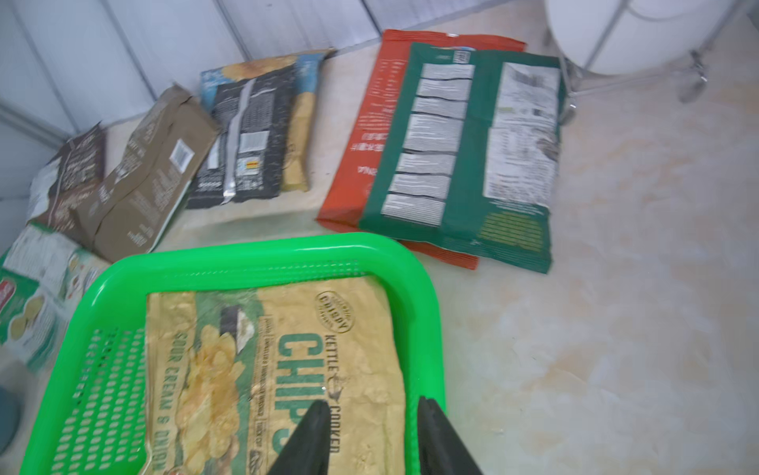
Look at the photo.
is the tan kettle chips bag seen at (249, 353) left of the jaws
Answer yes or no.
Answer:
Yes
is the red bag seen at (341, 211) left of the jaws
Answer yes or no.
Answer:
Yes
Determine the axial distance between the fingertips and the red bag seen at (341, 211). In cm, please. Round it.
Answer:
About 24 cm
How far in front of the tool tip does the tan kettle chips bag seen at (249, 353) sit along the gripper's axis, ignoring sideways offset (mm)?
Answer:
About 150 mm
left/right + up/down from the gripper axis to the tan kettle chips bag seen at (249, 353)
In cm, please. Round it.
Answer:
14 cm left; 13 cm down
